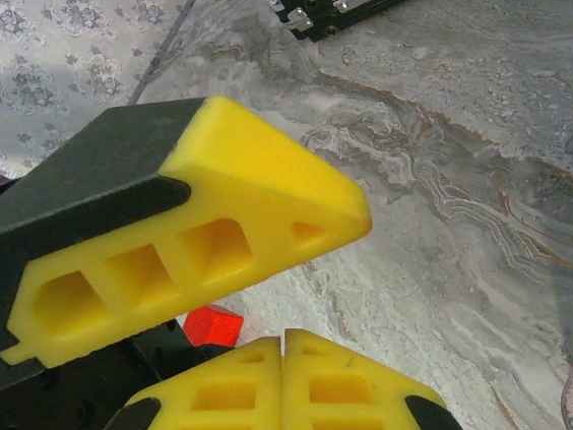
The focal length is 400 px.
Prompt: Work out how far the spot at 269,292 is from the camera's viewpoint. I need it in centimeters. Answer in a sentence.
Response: The camera is separated from the spot at 269,292 by 29.1 cm.

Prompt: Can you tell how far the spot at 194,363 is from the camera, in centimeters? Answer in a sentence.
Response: Along the camera's viewing axis, the spot at 194,363 is 15.1 cm out.

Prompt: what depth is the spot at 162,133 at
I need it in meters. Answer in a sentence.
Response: Relative to the camera, the spot at 162,133 sits at a depth of 0.069 m.

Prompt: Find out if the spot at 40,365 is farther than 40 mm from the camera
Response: Yep.

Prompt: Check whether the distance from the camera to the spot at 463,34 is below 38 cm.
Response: Yep.

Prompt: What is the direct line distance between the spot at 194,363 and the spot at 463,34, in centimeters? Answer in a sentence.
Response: The Euclidean distance from the spot at 194,363 to the spot at 463,34 measures 26.7 cm.

